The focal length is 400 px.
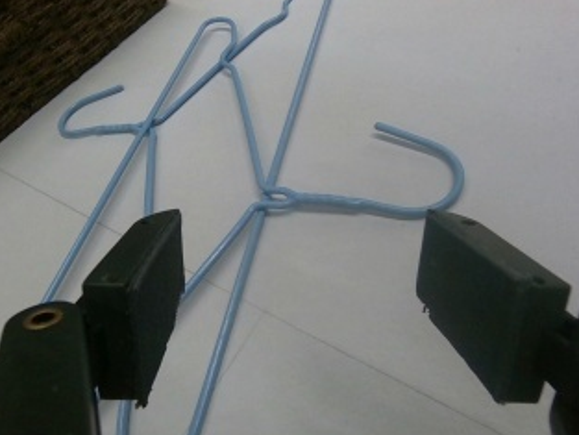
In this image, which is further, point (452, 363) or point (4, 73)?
point (4, 73)

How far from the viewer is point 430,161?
21.1 cm

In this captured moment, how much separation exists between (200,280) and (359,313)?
7.8cm

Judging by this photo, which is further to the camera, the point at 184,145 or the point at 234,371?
the point at 184,145

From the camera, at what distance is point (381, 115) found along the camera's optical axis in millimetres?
239

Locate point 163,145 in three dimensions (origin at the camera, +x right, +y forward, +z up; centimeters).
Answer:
(-8.6, 26.9, 4.9)

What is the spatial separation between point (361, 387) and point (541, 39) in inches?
9.12

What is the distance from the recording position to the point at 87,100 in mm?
323

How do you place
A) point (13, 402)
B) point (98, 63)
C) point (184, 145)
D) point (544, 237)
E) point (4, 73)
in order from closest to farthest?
point (13, 402) → point (544, 237) → point (184, 145) → point (4, 73) → point (98, 63)

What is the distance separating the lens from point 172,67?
1.080ft

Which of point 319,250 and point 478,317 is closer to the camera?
point 478,317

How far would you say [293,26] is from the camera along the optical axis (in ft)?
1.063

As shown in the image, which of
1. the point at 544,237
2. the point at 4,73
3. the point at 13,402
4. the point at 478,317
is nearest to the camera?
the point at 13,402

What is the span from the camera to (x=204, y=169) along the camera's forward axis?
0.245 metres

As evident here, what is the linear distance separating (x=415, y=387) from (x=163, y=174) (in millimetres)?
185

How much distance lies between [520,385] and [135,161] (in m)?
0.248

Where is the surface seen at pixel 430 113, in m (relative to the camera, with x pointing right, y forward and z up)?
(0.079, 0.231, 0.058)

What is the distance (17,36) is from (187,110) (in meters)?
0.160

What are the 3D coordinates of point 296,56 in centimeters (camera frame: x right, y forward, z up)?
(0.5, 29.8, 11.9)

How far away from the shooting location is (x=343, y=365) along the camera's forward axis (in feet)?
0.520

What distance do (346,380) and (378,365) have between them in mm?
13

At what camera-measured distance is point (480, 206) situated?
7.43 inches

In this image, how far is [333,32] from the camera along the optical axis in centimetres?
30.5
